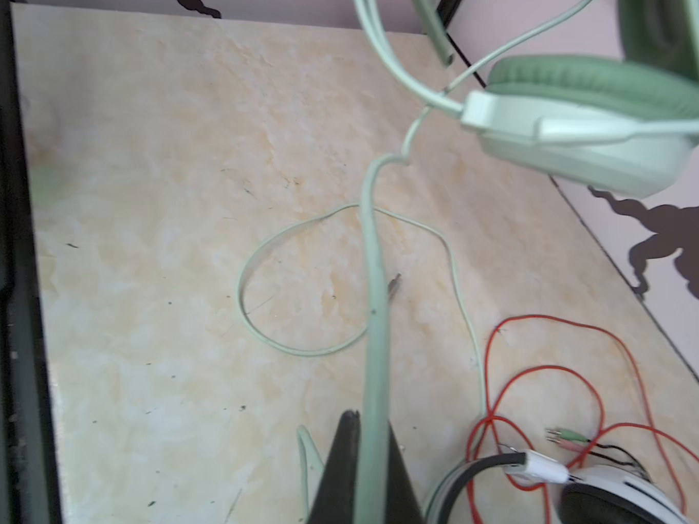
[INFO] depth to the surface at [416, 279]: 41 cm
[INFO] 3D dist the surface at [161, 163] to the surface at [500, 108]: 34 cm
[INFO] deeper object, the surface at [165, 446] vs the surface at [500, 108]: the surface at [165, 446]
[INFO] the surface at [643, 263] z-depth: 55 cm
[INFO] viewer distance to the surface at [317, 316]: 36 cm
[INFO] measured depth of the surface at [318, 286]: 37 cm
